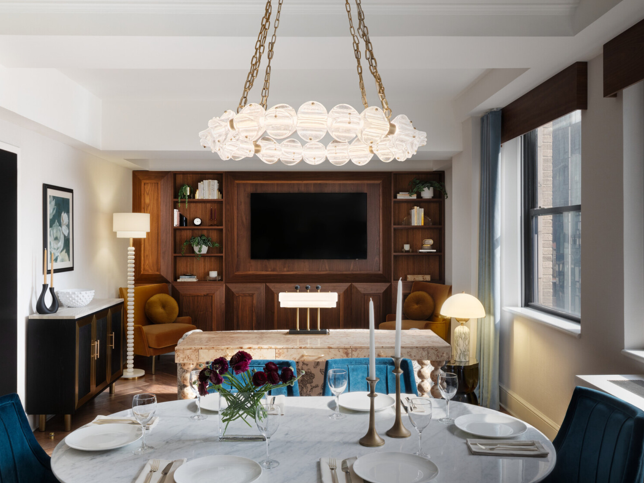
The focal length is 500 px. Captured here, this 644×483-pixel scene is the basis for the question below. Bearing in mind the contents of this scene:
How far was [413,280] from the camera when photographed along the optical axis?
6.22m

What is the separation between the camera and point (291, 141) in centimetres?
266

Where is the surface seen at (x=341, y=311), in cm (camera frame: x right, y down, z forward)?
(25, 87, 622)

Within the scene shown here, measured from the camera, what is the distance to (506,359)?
412cm

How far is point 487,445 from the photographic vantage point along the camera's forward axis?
168 cm

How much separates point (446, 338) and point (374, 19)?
3.67 meters

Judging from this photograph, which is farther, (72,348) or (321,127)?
(72,348)

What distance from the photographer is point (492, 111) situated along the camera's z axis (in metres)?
4.20

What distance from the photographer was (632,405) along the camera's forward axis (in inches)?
63.3

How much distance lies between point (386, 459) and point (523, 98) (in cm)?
312

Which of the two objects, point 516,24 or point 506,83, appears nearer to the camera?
point 516,24

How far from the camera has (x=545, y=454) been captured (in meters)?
1.61

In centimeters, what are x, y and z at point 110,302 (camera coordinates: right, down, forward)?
(-188, 54, 442)

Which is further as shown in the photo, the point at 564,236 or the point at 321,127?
the point at 564,236

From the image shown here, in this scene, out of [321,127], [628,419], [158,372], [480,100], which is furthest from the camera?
[158,372]

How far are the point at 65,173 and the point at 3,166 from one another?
0.94 metres

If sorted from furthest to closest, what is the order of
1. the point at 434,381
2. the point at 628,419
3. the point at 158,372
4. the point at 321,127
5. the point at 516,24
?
1. the point at 158,372
2. the point at 434,381
3. the point at 516,24
4. the point at 321,127
5. the point at 628,419

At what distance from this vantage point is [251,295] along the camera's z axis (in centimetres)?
619

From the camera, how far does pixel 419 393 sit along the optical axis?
332cm

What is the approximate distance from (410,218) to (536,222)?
2352 mm

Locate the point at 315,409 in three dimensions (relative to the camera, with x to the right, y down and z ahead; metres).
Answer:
(-0.03, 0.69, 2.05)

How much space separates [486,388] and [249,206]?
3.53 m

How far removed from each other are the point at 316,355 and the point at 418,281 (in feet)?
10.4
